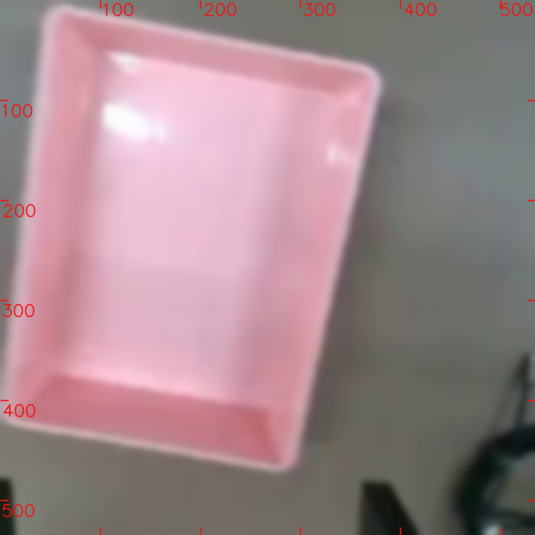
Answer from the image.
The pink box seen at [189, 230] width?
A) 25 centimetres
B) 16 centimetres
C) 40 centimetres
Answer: A)
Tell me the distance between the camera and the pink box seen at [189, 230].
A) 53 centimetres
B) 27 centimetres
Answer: A)
